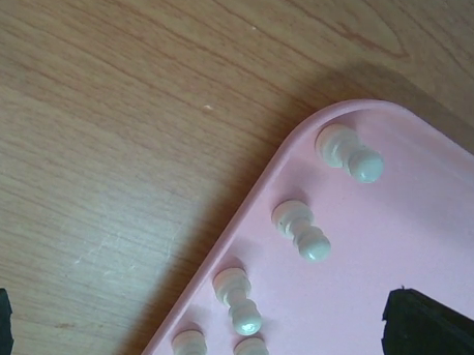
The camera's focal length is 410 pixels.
remaining TCP advance to the small cream pawn at (232, 285)? Tell me briefly. Answer: 6.0 centimeters.
Please find the distance between the pink tray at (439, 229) and the gripper's fingertips. Tell me briefly. Answer: I'd put it at 14.7 centimeters.
In this wrist-cam shot, is the small cream pawn at (232, 285) right of the fingers? Return a boolean. Answer: true
